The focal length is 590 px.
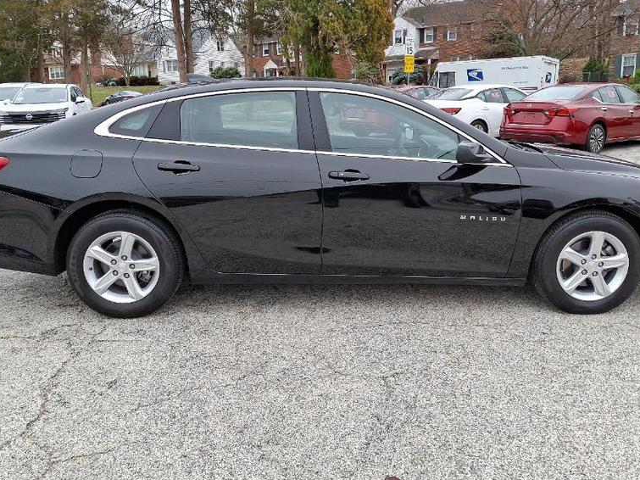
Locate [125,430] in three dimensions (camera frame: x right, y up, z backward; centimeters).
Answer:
(-89, -87, -274)

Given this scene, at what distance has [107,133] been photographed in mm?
3879

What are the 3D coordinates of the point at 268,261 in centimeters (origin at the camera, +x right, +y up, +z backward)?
(-34, -14, -389)

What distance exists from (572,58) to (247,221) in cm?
4987

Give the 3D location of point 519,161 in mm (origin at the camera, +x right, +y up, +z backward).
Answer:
(1315, 518, -3877)

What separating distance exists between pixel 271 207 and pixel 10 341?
1.79 meters

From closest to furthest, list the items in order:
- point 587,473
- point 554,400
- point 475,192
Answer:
point 587,473 → point 554,400 → point 475,192

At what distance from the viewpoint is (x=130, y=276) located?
3880mm

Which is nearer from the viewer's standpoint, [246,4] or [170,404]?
[170,404]

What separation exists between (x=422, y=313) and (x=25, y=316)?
8.81ft

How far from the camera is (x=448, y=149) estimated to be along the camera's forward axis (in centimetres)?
385

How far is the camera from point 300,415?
285 cm

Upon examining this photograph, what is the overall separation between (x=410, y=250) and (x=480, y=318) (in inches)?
26.4

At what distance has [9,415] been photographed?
286 centimetres

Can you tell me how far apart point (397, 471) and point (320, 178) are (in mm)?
1909

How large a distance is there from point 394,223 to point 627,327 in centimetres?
165

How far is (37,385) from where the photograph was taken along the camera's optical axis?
315 centimetres

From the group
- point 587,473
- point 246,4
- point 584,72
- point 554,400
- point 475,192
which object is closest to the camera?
point 587,473

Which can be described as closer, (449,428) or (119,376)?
(449,428)

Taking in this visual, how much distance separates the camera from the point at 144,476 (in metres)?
2.42

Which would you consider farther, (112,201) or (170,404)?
(112,201)

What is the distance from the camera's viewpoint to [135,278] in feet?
12.8

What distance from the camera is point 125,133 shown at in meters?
3.88
